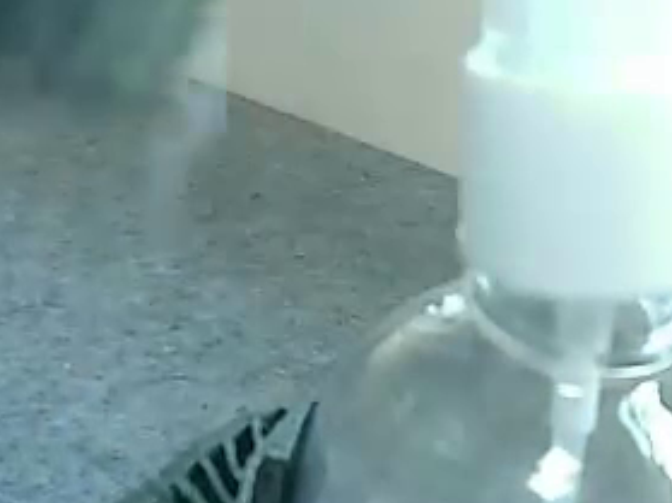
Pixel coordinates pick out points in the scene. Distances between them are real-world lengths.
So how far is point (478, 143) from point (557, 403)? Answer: 2 cm
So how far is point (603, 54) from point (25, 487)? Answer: 28 cm
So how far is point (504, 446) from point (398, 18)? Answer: 47 cm
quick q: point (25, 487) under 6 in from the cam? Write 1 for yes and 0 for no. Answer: 0
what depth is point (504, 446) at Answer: 9 cm
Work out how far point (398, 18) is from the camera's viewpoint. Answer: 54 cm
